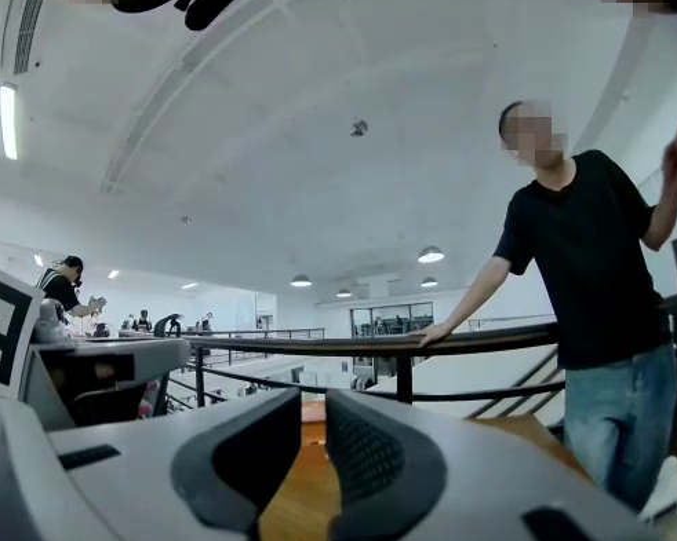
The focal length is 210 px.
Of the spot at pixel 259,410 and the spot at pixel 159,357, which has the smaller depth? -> The spot at pixel 259,410
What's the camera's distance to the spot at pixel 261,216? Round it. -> 3.6 metres
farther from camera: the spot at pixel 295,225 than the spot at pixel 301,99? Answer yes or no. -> Yes
